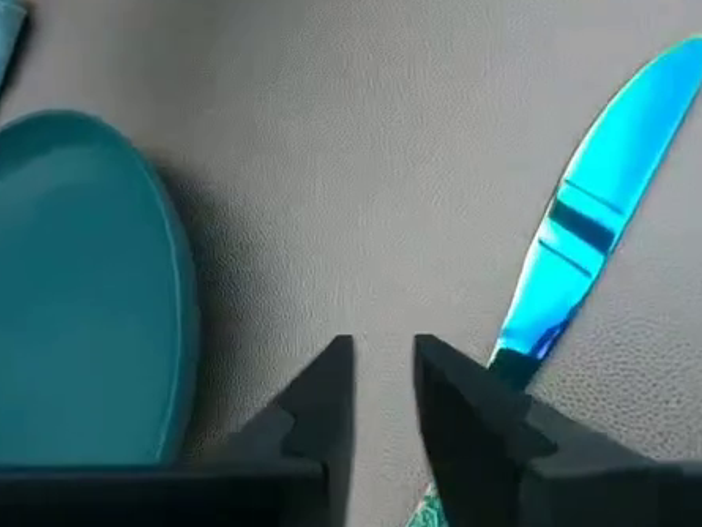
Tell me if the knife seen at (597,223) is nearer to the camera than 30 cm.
Yes
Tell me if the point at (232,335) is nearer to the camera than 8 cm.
No
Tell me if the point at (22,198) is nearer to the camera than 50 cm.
Yes
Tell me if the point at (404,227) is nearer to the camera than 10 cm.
No
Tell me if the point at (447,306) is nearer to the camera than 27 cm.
Yes
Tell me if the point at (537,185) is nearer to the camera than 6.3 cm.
No
